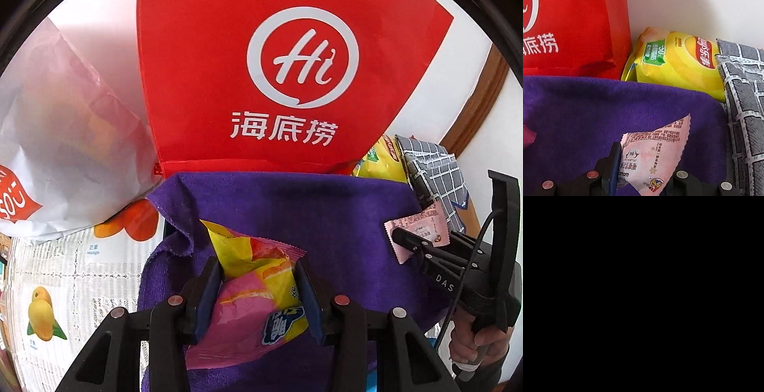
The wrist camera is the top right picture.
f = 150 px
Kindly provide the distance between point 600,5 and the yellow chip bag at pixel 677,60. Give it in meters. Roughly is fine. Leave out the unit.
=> 0.11
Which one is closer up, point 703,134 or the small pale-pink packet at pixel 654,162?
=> small pale-pink packet at pixel 654,162
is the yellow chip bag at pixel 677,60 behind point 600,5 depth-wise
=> yep
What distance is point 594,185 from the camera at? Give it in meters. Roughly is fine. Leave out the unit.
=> 0.07
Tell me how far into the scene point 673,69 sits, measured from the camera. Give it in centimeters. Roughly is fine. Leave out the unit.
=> 18
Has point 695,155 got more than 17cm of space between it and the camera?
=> nope
